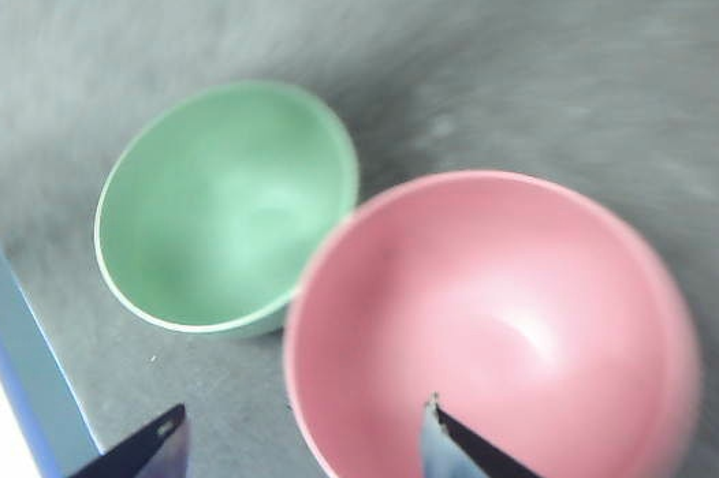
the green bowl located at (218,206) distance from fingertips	0.291 m
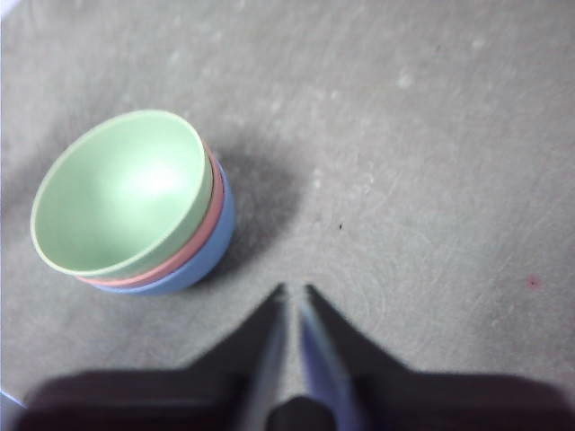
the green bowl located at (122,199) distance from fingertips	0.321 m
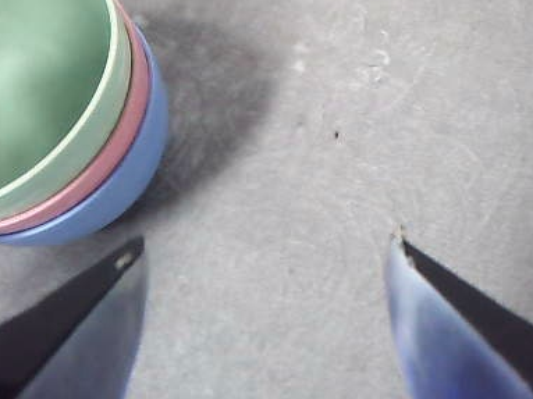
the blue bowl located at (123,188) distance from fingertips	0.203 m
